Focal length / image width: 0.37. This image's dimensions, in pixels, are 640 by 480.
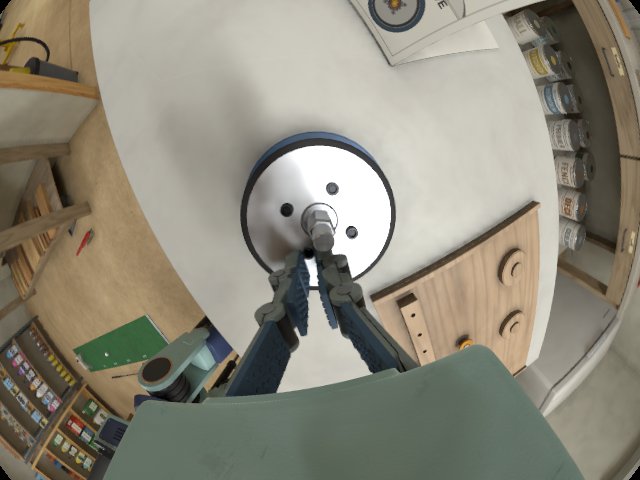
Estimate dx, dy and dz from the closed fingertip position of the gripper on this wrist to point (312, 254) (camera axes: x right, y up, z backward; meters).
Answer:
(0.000, 0.012, -0.010)

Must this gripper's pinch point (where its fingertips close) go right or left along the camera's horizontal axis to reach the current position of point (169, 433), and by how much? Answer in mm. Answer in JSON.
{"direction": "left", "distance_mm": 29}

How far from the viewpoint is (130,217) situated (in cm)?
107.0

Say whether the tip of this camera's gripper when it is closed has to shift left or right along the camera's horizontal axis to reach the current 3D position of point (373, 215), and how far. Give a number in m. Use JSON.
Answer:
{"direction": "right", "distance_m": 0.047}

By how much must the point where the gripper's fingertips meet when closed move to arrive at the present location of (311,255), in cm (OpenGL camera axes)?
(-0.1, 1.1, -1.1)

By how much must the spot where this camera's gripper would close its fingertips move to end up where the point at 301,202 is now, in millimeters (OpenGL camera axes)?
(-8, 51, -4)

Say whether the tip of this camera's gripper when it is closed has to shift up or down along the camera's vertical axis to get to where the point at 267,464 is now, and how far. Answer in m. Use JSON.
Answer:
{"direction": "down", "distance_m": 0.016}

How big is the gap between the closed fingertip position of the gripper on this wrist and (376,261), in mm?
60

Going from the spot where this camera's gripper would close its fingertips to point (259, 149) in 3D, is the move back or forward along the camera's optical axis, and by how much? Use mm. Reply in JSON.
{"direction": "forward", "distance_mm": 58}

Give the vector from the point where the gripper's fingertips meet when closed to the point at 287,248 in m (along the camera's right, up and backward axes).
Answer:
(-0.020, 0.016, -0.015)

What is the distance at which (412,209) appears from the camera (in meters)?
0.255

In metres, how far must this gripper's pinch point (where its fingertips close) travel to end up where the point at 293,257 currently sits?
0.017

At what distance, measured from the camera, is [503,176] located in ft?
0.803

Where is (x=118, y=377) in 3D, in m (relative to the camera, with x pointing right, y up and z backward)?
(-2.103, -1.435, -1.516)

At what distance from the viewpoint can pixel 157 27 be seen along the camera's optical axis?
16.1 cm

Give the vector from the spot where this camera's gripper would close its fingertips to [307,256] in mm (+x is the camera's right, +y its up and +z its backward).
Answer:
(-4, 10, -12)

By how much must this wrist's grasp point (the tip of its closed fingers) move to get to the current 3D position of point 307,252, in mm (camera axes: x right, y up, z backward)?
(-4, 13, -13)
